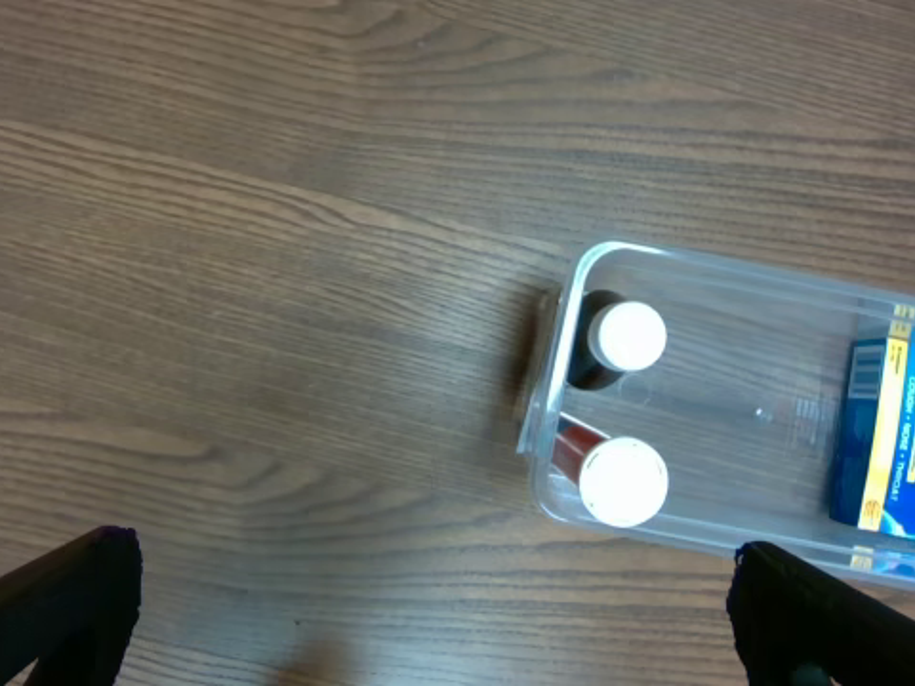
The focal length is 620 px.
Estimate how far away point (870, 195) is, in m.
0.39
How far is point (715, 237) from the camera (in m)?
0.38
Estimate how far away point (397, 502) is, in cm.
36.9
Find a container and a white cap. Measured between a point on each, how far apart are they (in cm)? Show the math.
Container: pixel (738, 397), depth ≈ 38.2 cm
White cap: pixel (624, 475), depth ≈ 22.3 cm
Gap in the image plane ≈ 12.1 cm
Depth gap = 38.2 − 22.3 = 15.9 cm
Total distance = √(gap in the image plane² + depth gap²) = √(12.1² + 15.9²) = 20.0 cm
